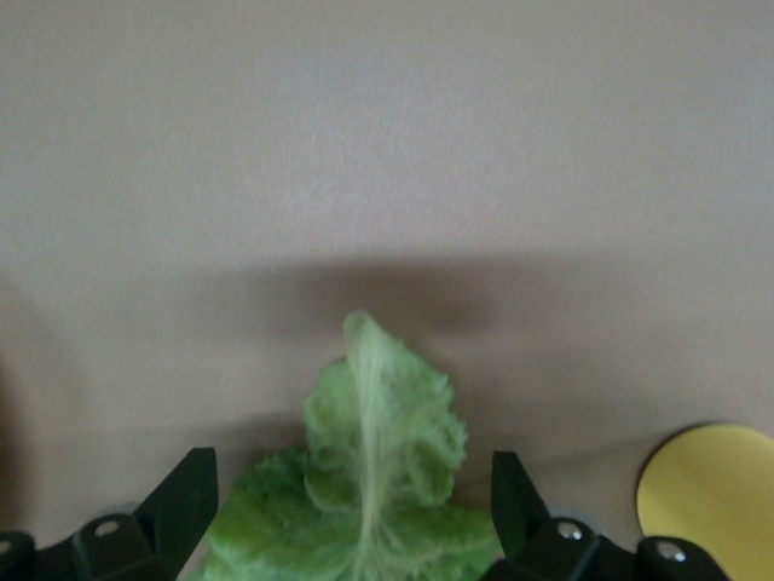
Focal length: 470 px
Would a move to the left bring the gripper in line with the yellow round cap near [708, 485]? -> No.
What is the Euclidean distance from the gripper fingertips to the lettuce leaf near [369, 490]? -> 0.5 inches.
